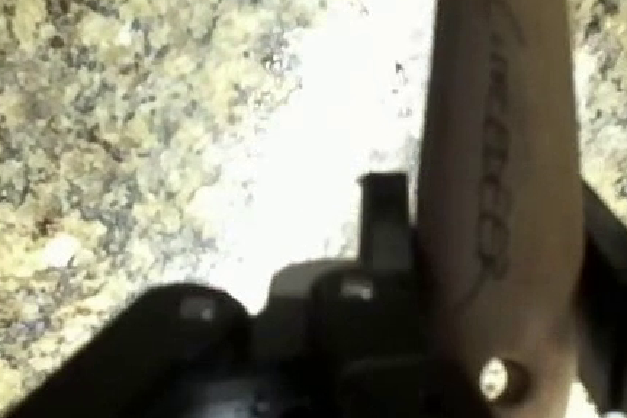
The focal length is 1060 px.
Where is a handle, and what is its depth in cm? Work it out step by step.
Pixel: (504, 39)
Edges: (434, 43), (571, 43)
Size in pixels = 571 - 434 = 137 px
Physical size: about 1.9 cm
Depth = focal length * physical size / size in pixels = 1060 * 1.9 / 137 = 14.7 cm
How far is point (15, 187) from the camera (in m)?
0.42
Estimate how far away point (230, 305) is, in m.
0.12
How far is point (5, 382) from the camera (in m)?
0.47
